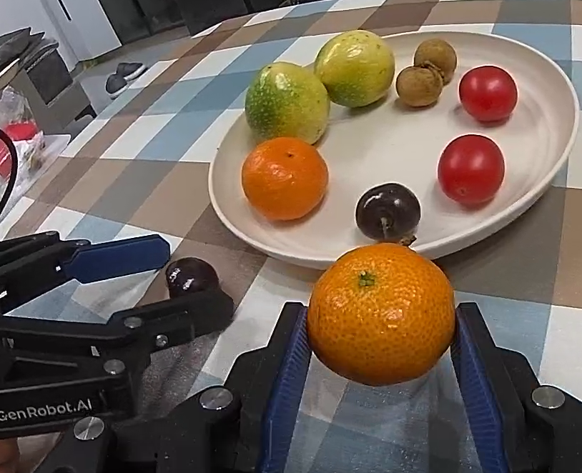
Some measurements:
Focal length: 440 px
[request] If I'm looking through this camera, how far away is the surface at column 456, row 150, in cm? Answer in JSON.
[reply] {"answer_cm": 17.1}
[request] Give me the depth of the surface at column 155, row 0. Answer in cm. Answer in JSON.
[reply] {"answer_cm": 228.5}
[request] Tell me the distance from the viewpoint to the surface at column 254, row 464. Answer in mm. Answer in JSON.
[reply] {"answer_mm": 70}
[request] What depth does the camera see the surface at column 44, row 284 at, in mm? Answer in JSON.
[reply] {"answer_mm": 194}
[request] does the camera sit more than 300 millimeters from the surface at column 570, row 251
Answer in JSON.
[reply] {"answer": false}
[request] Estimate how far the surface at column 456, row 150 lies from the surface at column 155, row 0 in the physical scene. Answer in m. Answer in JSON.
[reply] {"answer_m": 2.676}
